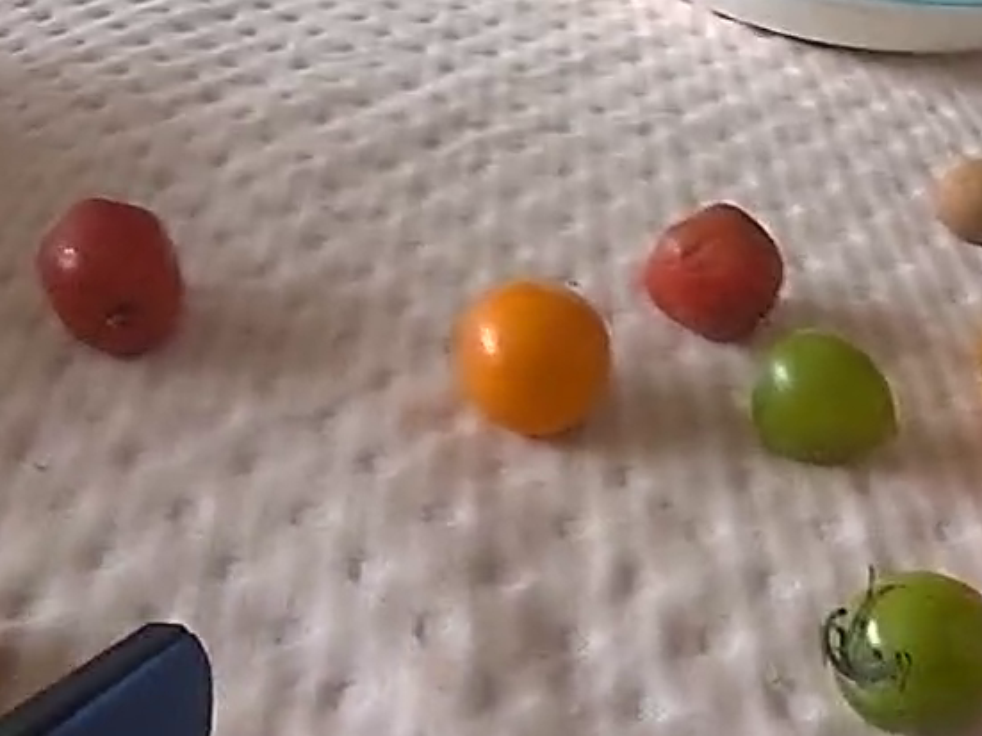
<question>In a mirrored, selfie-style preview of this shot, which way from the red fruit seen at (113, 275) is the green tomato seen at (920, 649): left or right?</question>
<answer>Left</answer>
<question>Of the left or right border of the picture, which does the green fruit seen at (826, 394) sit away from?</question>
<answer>Left</answer>
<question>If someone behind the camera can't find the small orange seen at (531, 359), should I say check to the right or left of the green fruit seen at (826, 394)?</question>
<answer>Left</answer>
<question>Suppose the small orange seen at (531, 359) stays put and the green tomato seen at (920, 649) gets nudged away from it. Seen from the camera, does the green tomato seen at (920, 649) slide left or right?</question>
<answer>Right</answer>
